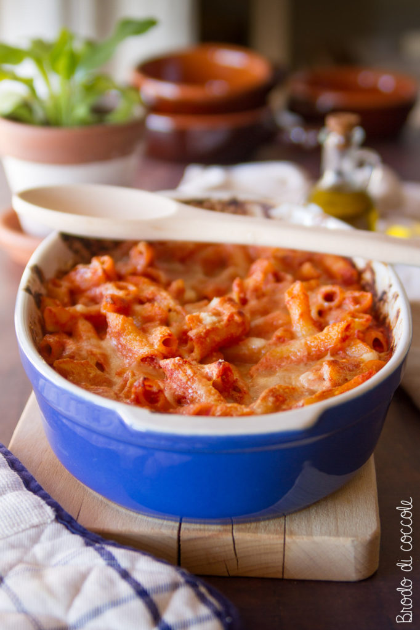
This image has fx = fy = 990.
Please estimate the real-world length of the terracotta bowl at [205, 80], taking its longest visible dimension. Answer in cm.
Answer: Probably 15 cm.
Determine the physical width of the blue baking dish at [207, 444]. Answer in cm.
Answer: About 15 cm across.
Give the depth of the wooden cutting board at [229, 545] relative to the camera. Answer in cm.
Answer: Close to 48 cm.
